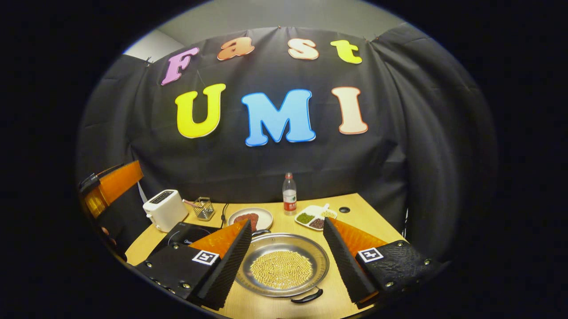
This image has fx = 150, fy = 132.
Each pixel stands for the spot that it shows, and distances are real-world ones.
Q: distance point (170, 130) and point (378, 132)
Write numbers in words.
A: one hundred eighteen centimetres
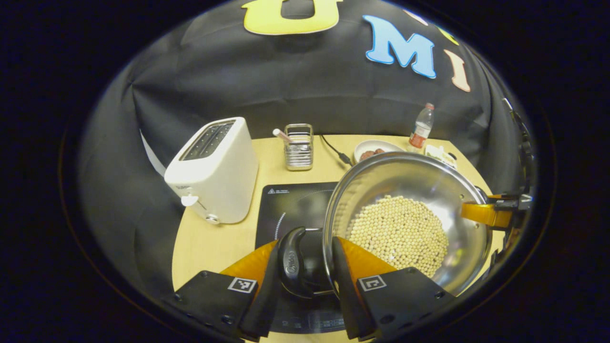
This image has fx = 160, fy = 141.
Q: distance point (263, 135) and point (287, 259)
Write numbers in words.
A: fifty-two centimetres
